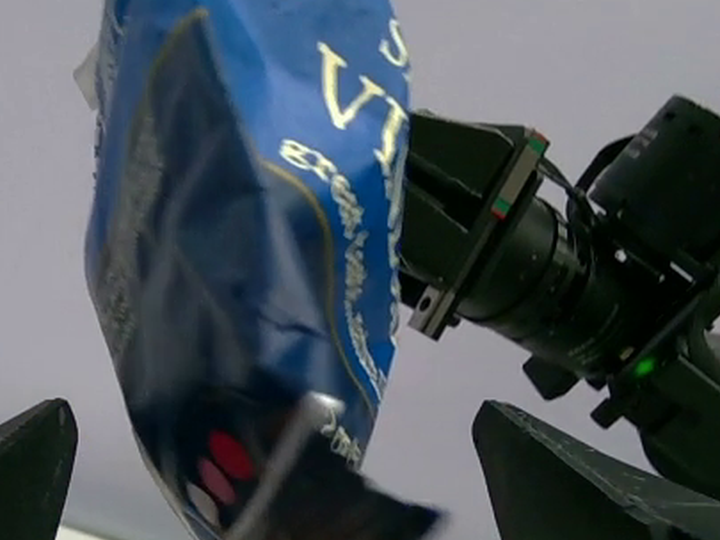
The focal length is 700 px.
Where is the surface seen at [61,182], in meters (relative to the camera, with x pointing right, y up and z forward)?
(-0.286, 0.085, 0.648)

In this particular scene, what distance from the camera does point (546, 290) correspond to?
0.929 feet

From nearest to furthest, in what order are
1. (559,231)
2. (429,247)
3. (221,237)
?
(221,237), (429,247), (559,231)

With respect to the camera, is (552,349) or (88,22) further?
(88,22)

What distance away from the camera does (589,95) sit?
60.0 centimetres

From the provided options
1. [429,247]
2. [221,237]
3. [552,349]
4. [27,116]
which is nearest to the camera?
[221,237]

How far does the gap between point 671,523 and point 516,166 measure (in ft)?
0.55

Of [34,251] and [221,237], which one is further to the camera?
[34,251]

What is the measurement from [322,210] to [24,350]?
0.69 metres

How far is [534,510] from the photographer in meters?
0.12

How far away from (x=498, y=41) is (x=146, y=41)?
0.56 metres

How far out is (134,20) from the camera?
83 millimetres

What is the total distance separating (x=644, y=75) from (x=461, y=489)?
0.40m

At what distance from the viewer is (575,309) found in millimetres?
293

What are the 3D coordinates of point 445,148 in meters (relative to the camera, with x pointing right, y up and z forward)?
(0.027, 0.038, 0.230)

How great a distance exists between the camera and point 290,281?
6.4 centimetres

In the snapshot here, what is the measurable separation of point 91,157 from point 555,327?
49.7 cm

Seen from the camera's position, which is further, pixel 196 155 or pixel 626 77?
pixel 626 77

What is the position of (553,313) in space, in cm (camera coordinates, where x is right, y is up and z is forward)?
(7.8, -1.8, 29.1)

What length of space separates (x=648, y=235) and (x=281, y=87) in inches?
9.31

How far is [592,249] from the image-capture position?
29.6 cm

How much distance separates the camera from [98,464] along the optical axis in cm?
69.5

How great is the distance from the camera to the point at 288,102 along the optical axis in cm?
8.9
